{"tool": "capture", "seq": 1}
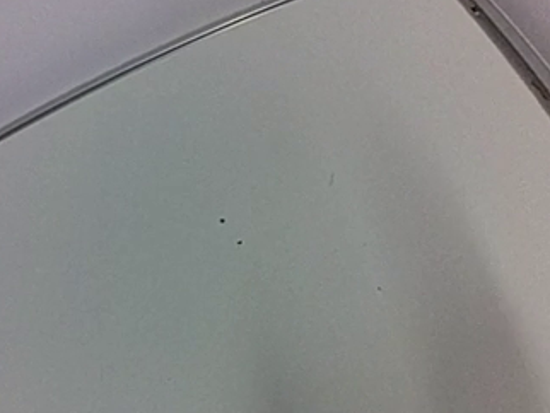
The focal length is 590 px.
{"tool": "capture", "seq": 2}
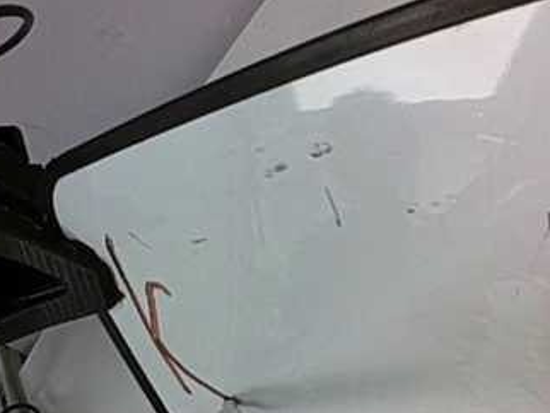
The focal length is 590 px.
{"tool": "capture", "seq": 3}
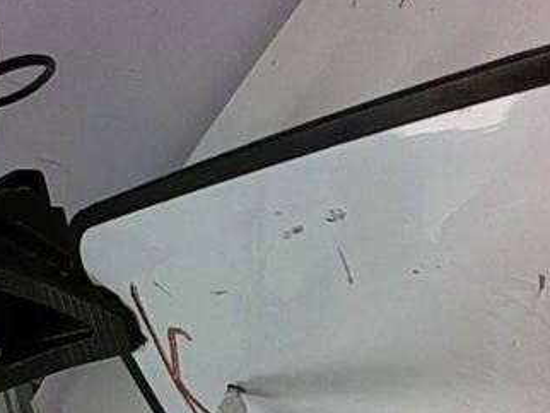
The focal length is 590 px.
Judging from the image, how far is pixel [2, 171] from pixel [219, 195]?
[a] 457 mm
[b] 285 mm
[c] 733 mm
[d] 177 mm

a

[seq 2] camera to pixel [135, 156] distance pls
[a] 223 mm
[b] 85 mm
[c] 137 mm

c

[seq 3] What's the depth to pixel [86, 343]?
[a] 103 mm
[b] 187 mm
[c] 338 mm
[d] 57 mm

b

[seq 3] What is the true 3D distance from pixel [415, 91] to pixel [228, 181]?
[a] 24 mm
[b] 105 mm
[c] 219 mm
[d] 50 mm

d

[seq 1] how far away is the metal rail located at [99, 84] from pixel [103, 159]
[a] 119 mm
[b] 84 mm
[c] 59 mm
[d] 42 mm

a

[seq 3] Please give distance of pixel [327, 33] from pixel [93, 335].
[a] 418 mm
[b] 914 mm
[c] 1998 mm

a

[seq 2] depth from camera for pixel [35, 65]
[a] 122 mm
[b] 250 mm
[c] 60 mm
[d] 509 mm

d

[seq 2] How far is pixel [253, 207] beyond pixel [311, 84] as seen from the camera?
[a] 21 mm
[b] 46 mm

a

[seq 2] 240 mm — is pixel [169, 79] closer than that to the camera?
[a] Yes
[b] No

b

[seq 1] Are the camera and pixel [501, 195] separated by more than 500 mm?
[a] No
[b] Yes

a

